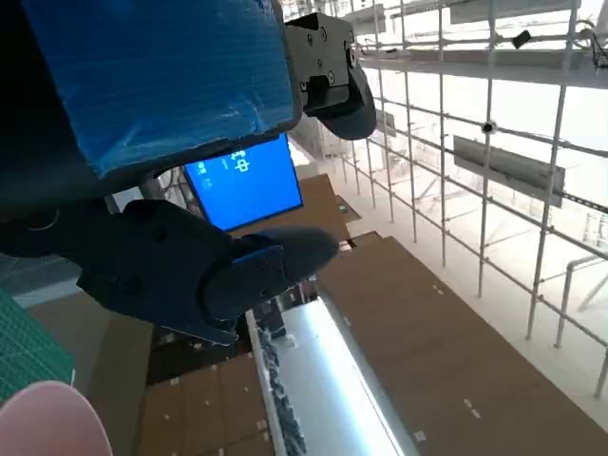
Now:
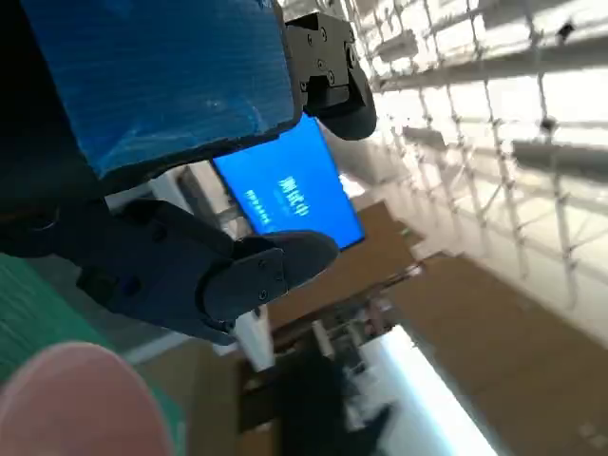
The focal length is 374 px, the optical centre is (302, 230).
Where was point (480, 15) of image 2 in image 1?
[448, 7]
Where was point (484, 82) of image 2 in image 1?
[440, 76]
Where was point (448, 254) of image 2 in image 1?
[379, 235]
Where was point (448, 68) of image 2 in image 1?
[410, 53]
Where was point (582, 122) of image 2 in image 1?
[518, 130]
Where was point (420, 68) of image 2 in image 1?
[383, 47]
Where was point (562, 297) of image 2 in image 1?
[473, 287]
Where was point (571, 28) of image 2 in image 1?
[526, 38]
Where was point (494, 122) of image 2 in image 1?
[443, 115]
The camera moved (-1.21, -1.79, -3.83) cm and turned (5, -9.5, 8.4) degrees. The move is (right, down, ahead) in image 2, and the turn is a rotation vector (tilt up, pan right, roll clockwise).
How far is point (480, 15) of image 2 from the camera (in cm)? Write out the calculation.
Match in image 1: (448, 7)
Lens distortion: small
Corrected for the turn = (448, 7) rotated by (-5, 9.5, -8.4) degrees = (481, 11)
Parallax in y = 11 - 15 = -4 px, too small to triangulate
Depth ≈ 291.9 cm
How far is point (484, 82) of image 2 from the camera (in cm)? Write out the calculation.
Match in image 1: (440, 76)
Lens distortion: small
Corrected for the turn = (440, 76) rotated by (-5, 9.5, -8.4) degrees = (486, 80)
Parallax in x = 486 - 484 = 2 px, too small to triangulate
Depth ≈ 319.9 cm
